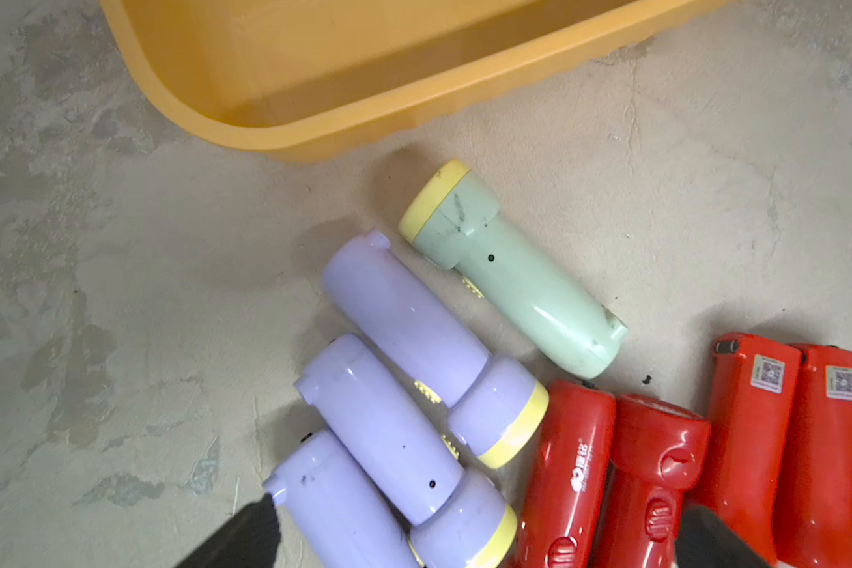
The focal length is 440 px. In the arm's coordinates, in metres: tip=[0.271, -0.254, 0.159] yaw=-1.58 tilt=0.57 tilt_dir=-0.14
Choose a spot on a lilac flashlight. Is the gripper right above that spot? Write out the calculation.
Lilac flashlight: pixel (490, 391)
Where the gripper would land: (463, 426)
Offset right in the image ≈ 0.012 m
Offset up in the image ≈ 0.015 m
Image right, in the arm's axes = (cos(yaw), sin(yaw)) = (cos(-1.58), sin(-1.58)) = (-0.009, -1.000)
Image up, in the arm's axes = (-sin(yaw), cos(yaw)) = (1.000, -0.009)
Move = offset right × image right + offset up × image up = 0.012 × (-0.009, -1.000) + 0.015 × (1.000, -0.009) = (0.015, -0.012) m
New position = tip + move = (0.271, -0.254) + (0.015, -0.012) = (0.286, -0.266) m
Length of the move = √(0.015² + (-0.012)²) = 0.019 m
Lined up (within 0.02 m)? 0.019 < 0.02, so yes
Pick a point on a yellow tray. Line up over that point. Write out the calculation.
Yellow tray: pixel (307, 27)
Where the gripper would land: (463, 426)
Offset right in the image ≈ -0.083 m
Offset up in the image ≈ 0.192 m
Image right, in the arm's axes = (cos(yaw), sin(yaw)) = (cos(-1.58), sin(-1.58)) = (-0.009, -1.000)
Image up, in the arm's axes = (-sin(yaw), cos(yaw)) = (1.000, -0.009)
Move = offset right × image right + offset up × image up = -0.083 × (-0.009, -1.000) + 0.192 × (1.000, -0.009) = (0.193, 0.081) m
New position = tip + move = (0.271, -0.254) + (0.193, 0.081) = (0.464, -0.173) m
Length of the move = √(0.193² + 0.081²) = 0.209 m
Lined up already (within 0.02 m)? 0.209 ≥ 0.02, so no
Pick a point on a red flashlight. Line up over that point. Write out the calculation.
Red flashlight: pixel (659, 432)
Where the gripper would land: (463, 426)
Offset right in the image ≈ 0.090 m
Offset up in the image ≈ -0.004 m
Image right, in the arm's axes = (cos(yaw), sin(yaw)) = (cos(-1.58), sin(-1.58)) = (-0.009, -1.000)
Image up, in the arm's axes = (-sin(yaw), cos(yaw)) = (1.000, -0.009)
Move = offset right × image right + offset up × image up = 0.090 × (-0.009, -1.000) + (-0.004) × (1.000, -0.009) = (-0.005, -0.090) m
New position = tip + move = (0.271, -0.254) + (-0.005, -0.090) = (0.266, -0.344) m
Length of the move = √((-0.005)² + (-0.090)²) = 0.090 m
Lined up already (within 0.02 m)? 0.090 ≥ 0.02, so no
